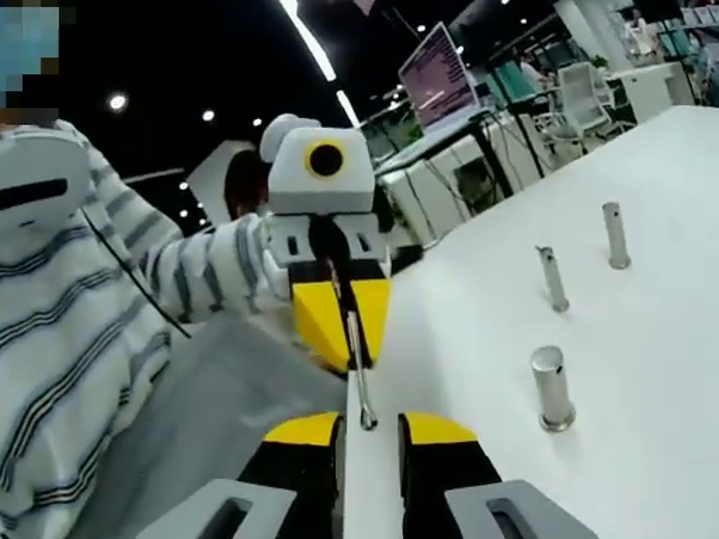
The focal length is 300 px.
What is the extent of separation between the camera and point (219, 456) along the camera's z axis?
19.0cm

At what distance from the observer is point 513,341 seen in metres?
0.238

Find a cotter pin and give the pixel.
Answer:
(358, 368)

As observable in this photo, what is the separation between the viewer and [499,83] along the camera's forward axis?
1.426 m

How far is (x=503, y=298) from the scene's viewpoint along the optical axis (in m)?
0.299

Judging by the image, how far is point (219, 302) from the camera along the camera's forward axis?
32.2 centimetres

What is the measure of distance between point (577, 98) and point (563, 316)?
7.831ft

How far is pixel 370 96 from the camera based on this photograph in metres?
4.883

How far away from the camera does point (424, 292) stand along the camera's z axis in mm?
416

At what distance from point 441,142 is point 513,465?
1.971 feet

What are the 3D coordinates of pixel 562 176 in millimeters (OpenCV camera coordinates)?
(406, -193, 477)

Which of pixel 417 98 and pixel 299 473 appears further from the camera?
pixel 417 98

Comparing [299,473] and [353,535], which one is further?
[353,535]

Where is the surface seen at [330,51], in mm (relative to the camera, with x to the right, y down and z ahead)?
(-436, -3314, 3606)

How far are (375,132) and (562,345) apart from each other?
17.632 ft

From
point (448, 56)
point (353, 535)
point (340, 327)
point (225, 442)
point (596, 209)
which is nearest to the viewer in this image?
point (340, 327)

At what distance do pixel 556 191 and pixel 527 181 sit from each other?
64.93 inches

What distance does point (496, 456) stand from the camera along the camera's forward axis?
15.4cm
